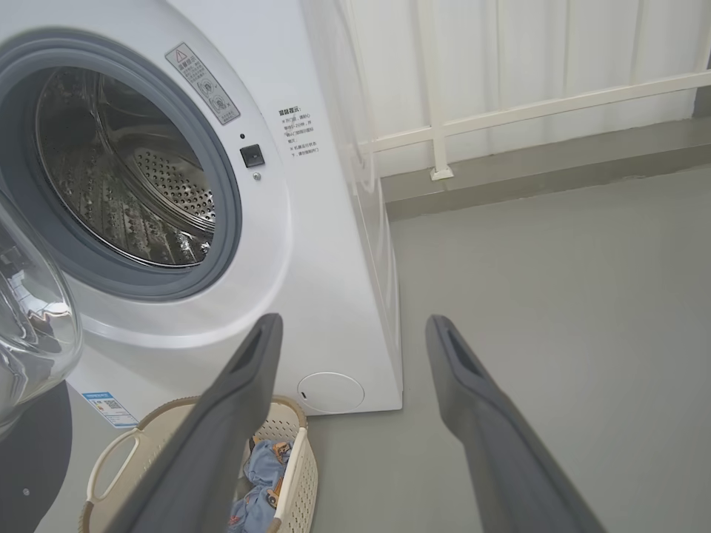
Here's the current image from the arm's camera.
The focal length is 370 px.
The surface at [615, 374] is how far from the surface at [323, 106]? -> roughly 58.0 centimeters
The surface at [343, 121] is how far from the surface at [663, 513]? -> roughly 56.5 centimeters
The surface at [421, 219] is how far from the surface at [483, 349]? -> roughly 50.5 centimeters
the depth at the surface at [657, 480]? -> roughly 43.5 centimeters
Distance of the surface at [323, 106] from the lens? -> roughly 32.5 centimeters
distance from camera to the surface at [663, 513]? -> roughly 40.6 centimeters
